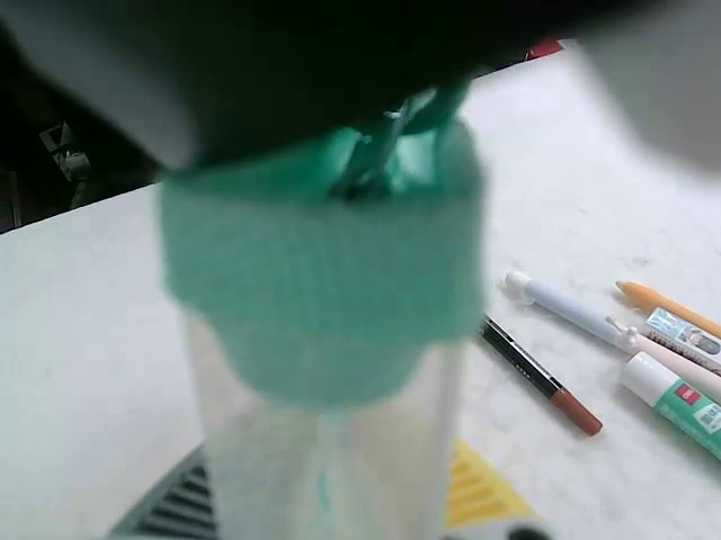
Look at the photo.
Could you tell me how far apart the spot at (579, 505) and the spot at (465, 385) really are?
(A) 0.035 meters
(B) 0.137 meters
(C) 0.270 meters
(D) 0.070 meters
(D) 0.070 meters
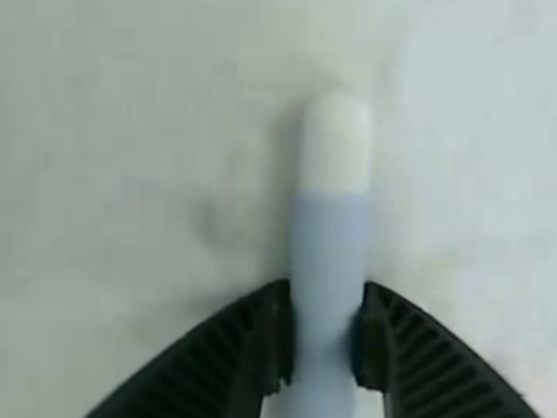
Could you tell me how far apart the spot at (318, 182) and the pale blue white-tipped pen at (327, 217) really are?
0.007 meters
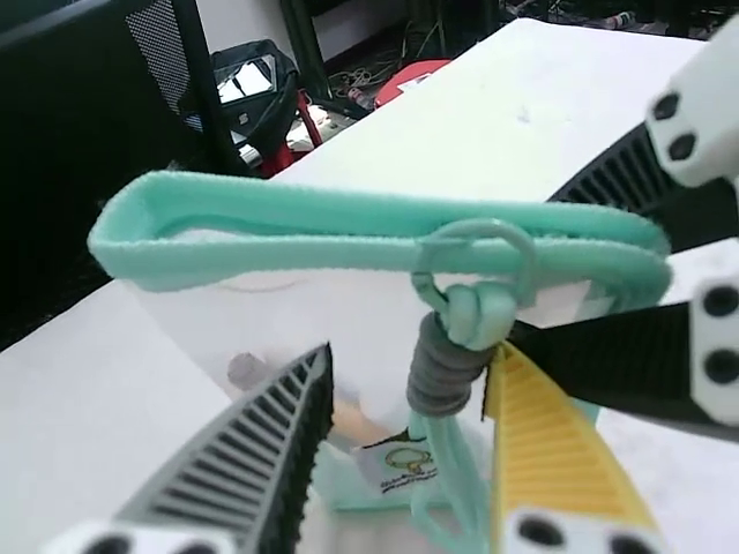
Could you tell me how far apart the spot at (542, 388) and the spot at (186, 379) really are?
(A) 0.294 meters
(B) 0.488 meters
(A) 0.294 meters
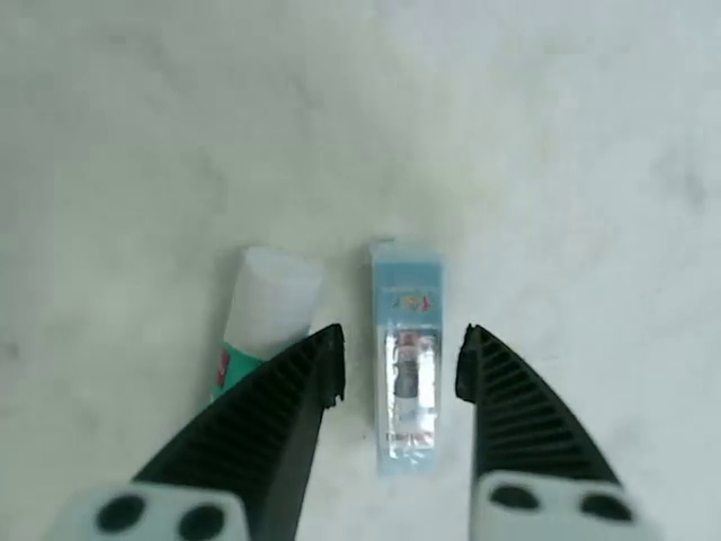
Could you tell me how far apart the spot at (518, 308) and the glue stick at (267, 303) really are?
(A) 0.066 meters
(B) 0.045 meters
(A) 0.066 meters
